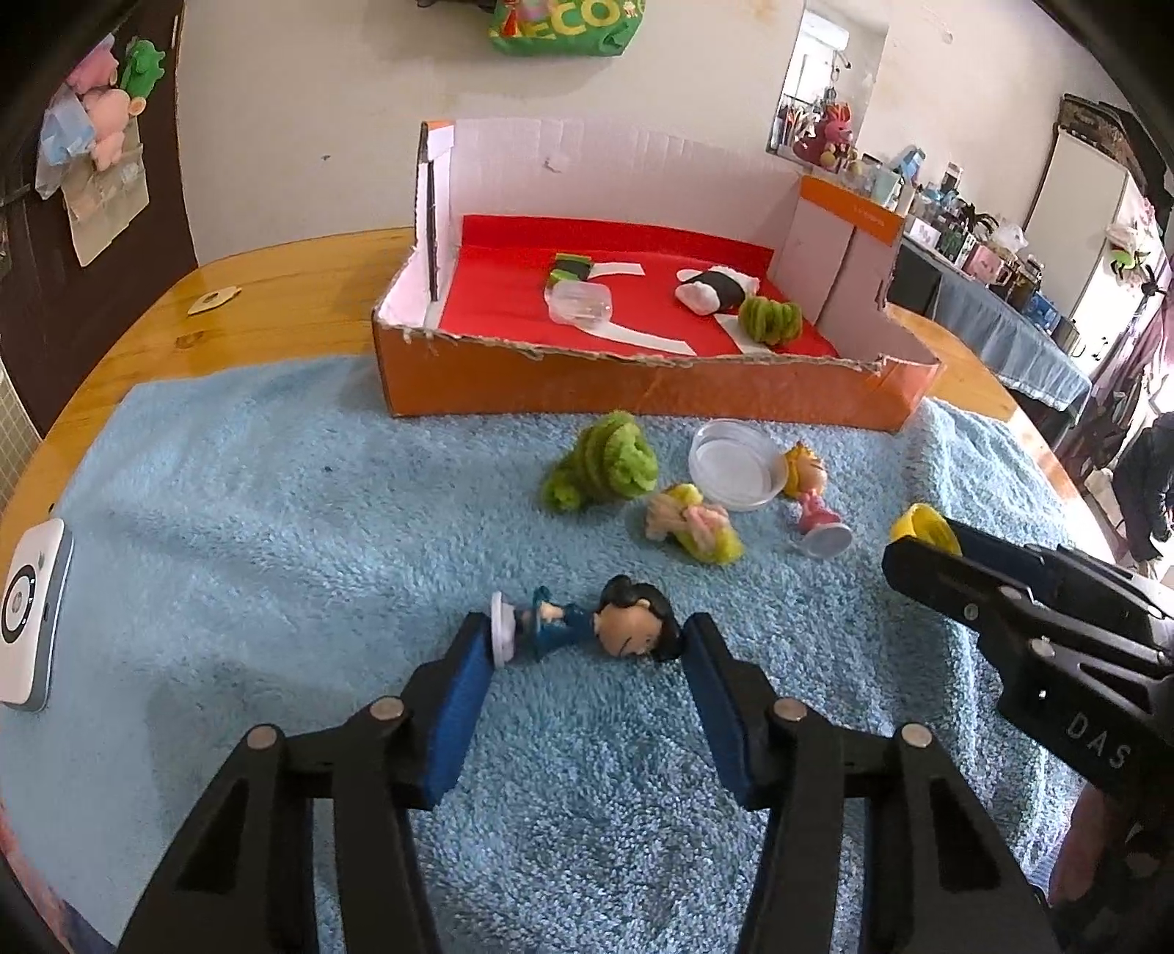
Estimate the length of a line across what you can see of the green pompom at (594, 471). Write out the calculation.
Physical size ≈ 2.4 cm
Opposite edges: (576, 437), (612, 503)
Apparent size = √((612 - 576)² + (503 - 437)²) = 75 px
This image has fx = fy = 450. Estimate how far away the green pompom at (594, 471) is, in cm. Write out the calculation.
Distance = focal length · physical size / apparent size = 450 · 2.4 / 75 = 14.4 cm
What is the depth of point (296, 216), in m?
0.89
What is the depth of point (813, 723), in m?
0.07
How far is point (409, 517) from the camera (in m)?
0.15
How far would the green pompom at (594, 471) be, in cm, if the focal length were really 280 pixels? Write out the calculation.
Distance = focal length · physical size / apparent size = 280 · 2.4 / 75 = 9.0 cm
